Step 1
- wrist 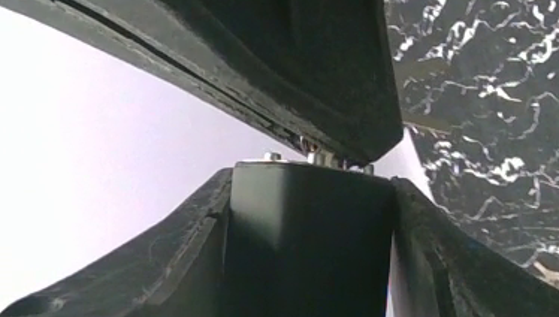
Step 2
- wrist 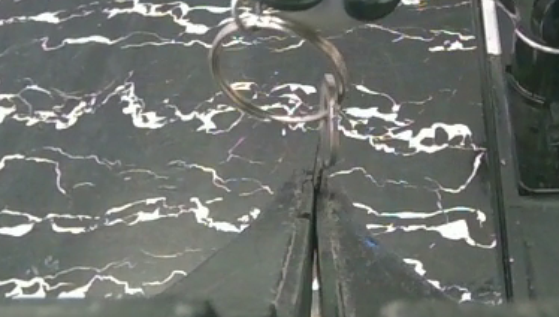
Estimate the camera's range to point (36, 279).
460 millimeters.
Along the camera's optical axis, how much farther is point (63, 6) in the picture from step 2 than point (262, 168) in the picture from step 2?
Close to 168 millimeters.
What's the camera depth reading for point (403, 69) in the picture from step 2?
Approximately 506 millimeters.
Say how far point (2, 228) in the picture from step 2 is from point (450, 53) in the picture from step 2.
Estimated: 367 millimeters.
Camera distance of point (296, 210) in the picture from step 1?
Depth: 114 millimeters.
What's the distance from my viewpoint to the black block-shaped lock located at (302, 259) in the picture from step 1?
Roughly 113 millimeters.
